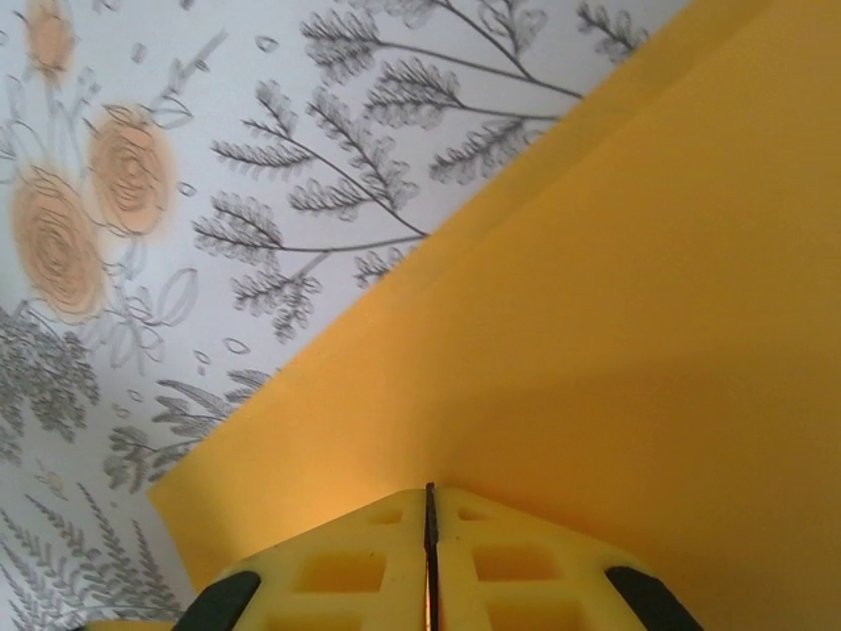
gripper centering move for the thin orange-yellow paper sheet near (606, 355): 2.7 centimeters right / 3.2 centimeters up
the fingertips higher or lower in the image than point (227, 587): higher
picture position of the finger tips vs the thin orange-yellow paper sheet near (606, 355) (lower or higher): lower
